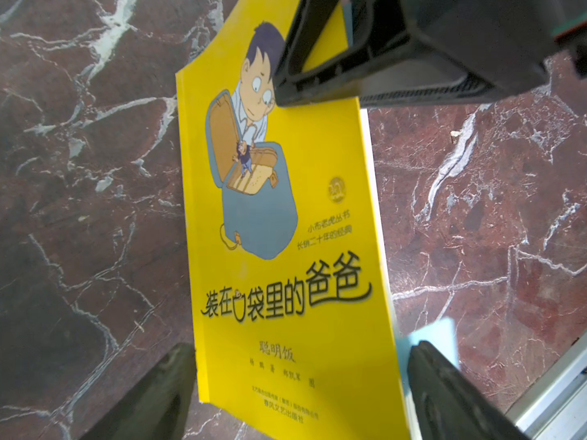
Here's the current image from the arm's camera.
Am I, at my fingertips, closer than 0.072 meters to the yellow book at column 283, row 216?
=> Yep
